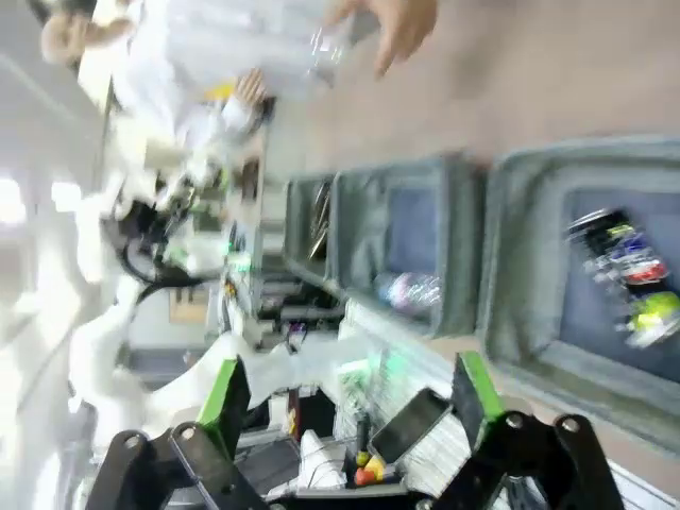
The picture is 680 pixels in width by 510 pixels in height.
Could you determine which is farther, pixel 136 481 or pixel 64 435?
pixel 64 435

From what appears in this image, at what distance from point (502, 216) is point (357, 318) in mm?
750

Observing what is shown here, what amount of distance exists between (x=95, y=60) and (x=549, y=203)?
18.227 feet

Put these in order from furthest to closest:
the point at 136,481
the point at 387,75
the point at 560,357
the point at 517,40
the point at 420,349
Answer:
the point at 420,349 > the point at 387,75 > the point at 517,40 > the point at 560,357 > the point at 136,481

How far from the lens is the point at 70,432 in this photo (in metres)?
2.621

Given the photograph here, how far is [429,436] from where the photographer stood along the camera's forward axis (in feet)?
2.531

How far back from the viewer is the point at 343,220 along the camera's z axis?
670mm

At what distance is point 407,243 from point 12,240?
114.04 inches

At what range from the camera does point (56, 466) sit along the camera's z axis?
222.0 centimetres

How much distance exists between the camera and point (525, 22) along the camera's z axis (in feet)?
1.231

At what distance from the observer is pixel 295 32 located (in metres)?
0.964

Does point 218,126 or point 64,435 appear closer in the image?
point 218,126

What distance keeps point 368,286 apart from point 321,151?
458mm

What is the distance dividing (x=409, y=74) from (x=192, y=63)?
0.650 meters

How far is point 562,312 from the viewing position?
1.145 ft

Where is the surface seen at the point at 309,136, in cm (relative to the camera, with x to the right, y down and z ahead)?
(-8.8, -36.0, 105.4)

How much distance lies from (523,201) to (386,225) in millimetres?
320

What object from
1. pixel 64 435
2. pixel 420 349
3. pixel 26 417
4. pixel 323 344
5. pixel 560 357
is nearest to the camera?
pixel 560 357

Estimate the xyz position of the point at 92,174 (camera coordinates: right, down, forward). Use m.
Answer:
(-3.204, -1.138, 4.163)

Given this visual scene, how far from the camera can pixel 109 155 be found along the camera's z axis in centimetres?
449.5

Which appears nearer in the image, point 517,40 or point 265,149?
point 517,40

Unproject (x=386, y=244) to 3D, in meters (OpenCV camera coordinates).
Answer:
(0.079, -0.031, 0.661)

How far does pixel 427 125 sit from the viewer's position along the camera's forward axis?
0.572 m
